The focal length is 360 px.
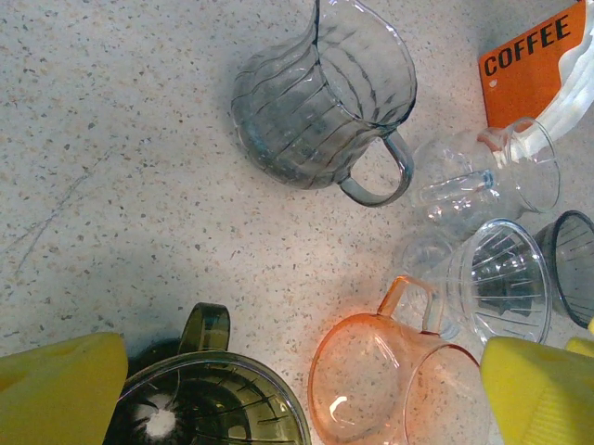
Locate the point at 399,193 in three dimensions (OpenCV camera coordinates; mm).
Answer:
(68, -19, 241)

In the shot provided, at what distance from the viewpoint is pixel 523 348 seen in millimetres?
79

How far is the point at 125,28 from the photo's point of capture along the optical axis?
23.4 centimetres

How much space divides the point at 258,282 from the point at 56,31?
7.83 inches

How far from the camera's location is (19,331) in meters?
0.184

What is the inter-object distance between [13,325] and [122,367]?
0.136 metres

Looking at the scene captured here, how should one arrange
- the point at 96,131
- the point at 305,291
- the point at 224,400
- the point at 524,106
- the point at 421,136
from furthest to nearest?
the point at 524,106 > the point at 421,136 > the point at 305,291 > the point at 96,131 > the point at 224,400

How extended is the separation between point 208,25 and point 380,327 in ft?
0.824

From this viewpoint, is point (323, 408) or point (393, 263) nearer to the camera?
point (323, 408)

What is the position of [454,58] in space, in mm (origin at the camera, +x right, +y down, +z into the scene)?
(181, -188, 412)

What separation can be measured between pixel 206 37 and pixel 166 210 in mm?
133

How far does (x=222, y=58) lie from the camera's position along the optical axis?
0.265m

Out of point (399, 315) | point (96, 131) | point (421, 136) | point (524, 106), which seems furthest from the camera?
point (524, 106)

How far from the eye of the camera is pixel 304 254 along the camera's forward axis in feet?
0.904

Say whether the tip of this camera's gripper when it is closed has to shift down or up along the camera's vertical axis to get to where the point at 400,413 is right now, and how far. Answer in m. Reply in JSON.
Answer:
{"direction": "down", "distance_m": 0.069}

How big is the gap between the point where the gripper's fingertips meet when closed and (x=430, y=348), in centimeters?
14.5

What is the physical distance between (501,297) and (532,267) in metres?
0.034

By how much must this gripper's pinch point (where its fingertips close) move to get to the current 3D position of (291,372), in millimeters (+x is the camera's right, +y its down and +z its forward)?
(-5, 72, 163)

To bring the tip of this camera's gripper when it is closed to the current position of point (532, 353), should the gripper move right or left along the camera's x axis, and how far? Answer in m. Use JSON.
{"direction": "right", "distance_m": 0.049}

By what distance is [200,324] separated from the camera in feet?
0.528

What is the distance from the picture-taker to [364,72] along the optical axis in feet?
0.831

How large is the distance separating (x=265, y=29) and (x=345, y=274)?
0.682 feet

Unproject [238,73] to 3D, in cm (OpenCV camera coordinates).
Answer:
(-4.4, -11.1, 27.0)

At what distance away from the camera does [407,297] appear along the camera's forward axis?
31.8 cm

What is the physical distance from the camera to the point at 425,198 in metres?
0.322

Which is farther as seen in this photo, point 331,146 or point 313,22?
point 331,146

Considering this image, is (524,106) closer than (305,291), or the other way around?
(305,291)
